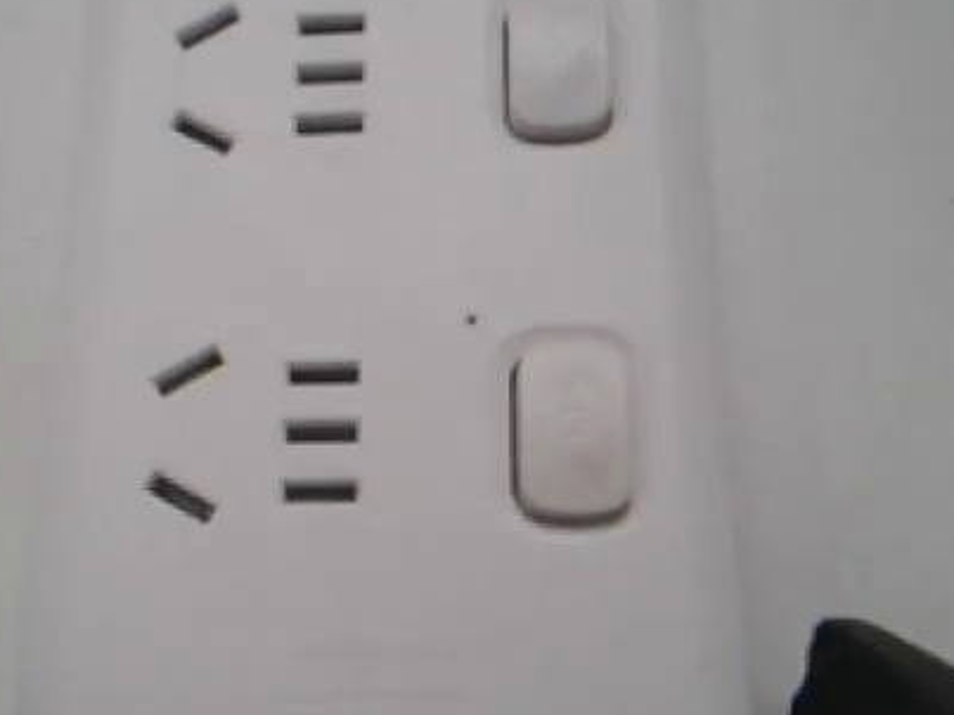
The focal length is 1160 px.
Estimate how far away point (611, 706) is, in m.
0.109
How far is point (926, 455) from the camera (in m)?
0.142
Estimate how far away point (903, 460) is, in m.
0.142
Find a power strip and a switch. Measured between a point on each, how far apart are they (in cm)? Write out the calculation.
Power strip: pixel (382, 678), depth ≈ 11.1 cm
Switch: pixel (557, 27), depth ≈ 13.0 cm
Gap in the image plane ≈ 7.1 cm
Depth gap = 13.0 - 11.1 = 1.9 cm
Distance = √(gap in the image plane² + depth gap²) = √(7.1² + 1.9²) = 7.3 cm
